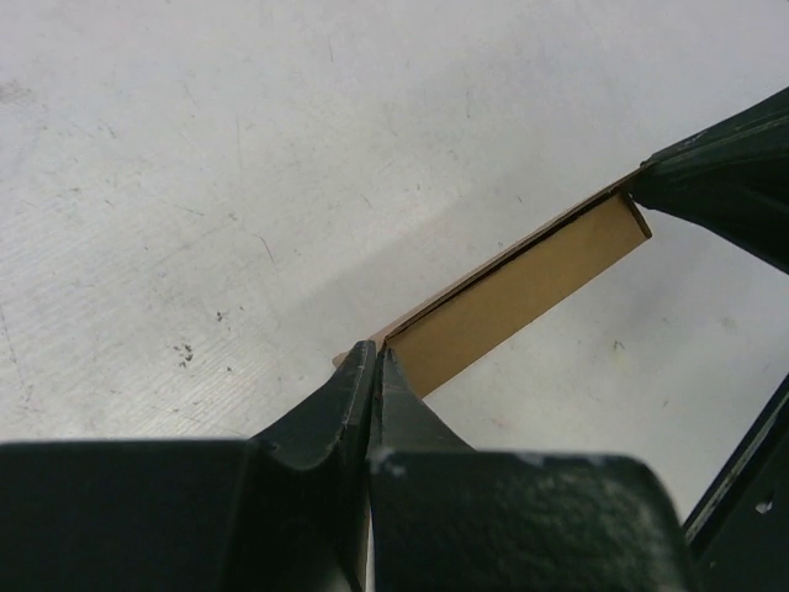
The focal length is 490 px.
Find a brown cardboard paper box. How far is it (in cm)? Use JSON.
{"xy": [437, 339], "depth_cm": 16.7}
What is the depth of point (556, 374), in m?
0.300
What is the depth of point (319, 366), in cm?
26.4
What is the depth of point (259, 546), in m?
0.039
